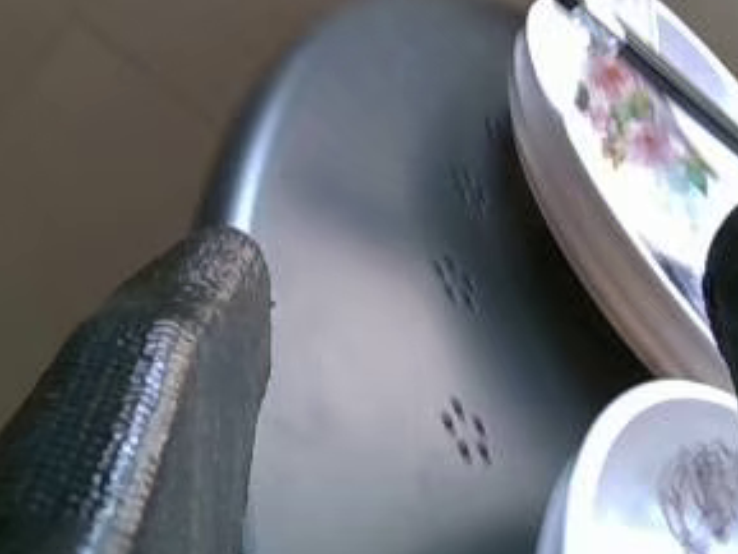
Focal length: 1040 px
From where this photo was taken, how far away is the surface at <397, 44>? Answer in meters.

0.358 meters.

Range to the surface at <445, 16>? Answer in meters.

0.410 meters.

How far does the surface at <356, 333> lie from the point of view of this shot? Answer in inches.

9.6 inches.

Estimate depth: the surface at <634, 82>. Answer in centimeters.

33.8 centimeters.

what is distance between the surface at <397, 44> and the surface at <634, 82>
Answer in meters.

0.083 meters.

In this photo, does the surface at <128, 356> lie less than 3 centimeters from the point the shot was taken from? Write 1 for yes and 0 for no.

0

